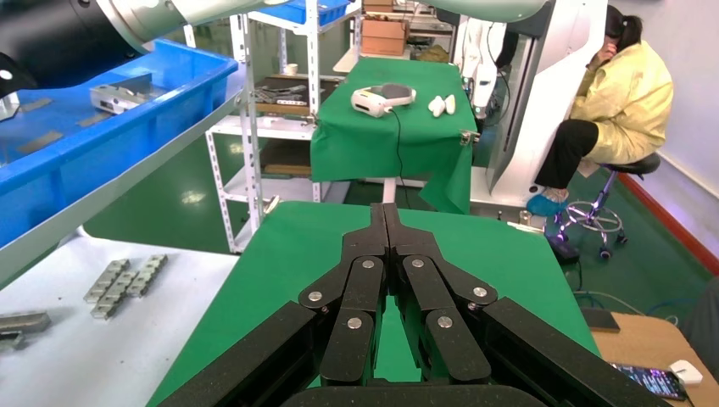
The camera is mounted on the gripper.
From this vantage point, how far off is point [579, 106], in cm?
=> It's about 161.0 cm away.
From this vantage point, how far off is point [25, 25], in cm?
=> It's about 30.8 cm away.
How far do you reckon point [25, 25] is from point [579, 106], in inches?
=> Best guess: 71.8 in.
